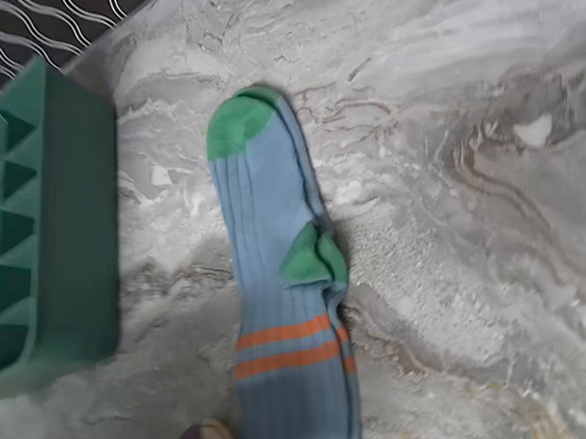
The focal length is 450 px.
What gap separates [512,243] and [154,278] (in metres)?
0.328

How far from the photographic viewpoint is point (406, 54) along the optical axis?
0.333m

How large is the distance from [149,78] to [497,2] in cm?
38.2

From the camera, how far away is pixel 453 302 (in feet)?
0.864

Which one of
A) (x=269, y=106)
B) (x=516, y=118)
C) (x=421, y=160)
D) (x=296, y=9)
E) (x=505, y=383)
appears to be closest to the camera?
(x=505, y=383)

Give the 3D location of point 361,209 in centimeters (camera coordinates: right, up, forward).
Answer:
(5.0, 0.6, 32.3)

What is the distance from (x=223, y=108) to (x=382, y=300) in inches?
8.65

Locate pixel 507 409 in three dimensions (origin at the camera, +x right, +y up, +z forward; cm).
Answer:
(11.7, -9.7, 22.8)

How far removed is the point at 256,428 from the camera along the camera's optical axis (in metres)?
0.319

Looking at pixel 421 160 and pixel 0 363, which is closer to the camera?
pixel 421 160

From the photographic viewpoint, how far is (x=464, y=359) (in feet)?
0.820

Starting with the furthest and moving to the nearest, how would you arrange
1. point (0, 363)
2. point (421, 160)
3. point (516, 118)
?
point (0, 363), point (421, 160), point (516, 118)

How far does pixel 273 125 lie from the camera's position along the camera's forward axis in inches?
15.12

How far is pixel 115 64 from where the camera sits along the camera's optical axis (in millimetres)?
600

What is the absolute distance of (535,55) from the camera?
0.892 ft

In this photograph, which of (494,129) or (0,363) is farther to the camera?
(0,363)

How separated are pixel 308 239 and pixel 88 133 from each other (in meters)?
0.314

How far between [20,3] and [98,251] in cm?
37.0

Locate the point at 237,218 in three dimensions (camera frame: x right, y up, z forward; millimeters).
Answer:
(-44, -1, 387)

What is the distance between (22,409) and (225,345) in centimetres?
32.4

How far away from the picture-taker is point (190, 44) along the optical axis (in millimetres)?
509

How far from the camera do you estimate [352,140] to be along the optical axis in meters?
0.344

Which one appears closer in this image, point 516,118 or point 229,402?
point 516,118
